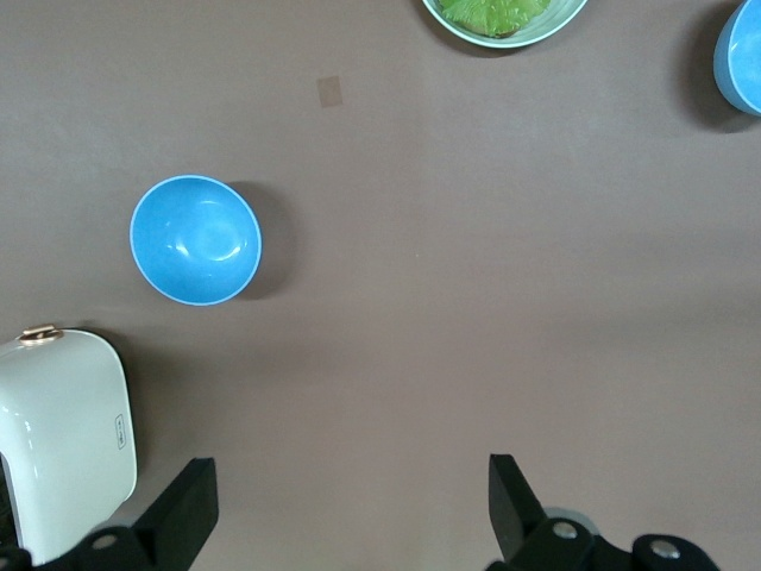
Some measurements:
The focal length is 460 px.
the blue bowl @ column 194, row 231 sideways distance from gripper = left by 20.3 cm
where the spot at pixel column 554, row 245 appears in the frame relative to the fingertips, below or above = above
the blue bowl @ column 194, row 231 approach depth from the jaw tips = 36.0 cm
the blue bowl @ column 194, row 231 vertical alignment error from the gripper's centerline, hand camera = up by 9.7 cm
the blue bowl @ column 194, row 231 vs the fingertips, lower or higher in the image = higher
